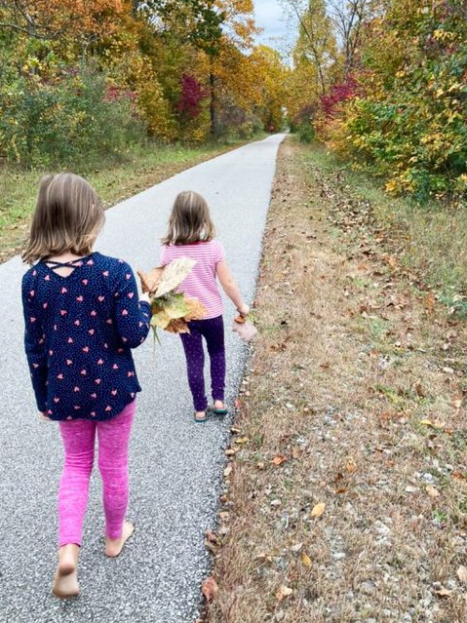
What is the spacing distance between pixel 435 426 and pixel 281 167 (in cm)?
1635

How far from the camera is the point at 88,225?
209 cm

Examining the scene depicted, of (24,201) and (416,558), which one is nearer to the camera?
(416,558)

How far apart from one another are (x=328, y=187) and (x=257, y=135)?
41715 millimetres

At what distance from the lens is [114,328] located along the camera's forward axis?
2177mm

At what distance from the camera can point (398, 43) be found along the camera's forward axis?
1048 cm

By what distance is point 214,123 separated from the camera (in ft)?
110

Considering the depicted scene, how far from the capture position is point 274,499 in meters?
2.98

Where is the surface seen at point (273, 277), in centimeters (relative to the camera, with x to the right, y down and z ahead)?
(52, -44, 657)

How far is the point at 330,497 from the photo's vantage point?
3.01 metres

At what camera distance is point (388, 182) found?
10.8m

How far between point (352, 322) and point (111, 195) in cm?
849

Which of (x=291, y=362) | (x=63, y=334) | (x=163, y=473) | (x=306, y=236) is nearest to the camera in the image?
(x=63, y=334)

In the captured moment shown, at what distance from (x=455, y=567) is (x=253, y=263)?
5.06 meters

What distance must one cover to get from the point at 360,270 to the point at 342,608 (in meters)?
5.07

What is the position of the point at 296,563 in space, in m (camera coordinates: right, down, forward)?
(0.32, 1.26, 2.54)

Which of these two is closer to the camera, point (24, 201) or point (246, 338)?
point (246, 338)

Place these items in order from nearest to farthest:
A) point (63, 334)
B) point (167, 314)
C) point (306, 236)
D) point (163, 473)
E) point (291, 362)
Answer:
point (63, 334), point (167, 314), point (163, 473), point (291, 362), point (306, 236)

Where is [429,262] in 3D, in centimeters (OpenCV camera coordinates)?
(270, -67, 688)

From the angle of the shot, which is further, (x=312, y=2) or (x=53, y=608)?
(x=312, y=2)

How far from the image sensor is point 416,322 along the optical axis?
17.6 feet

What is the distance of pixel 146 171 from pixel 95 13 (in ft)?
27.3

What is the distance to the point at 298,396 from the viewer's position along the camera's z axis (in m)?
4.03
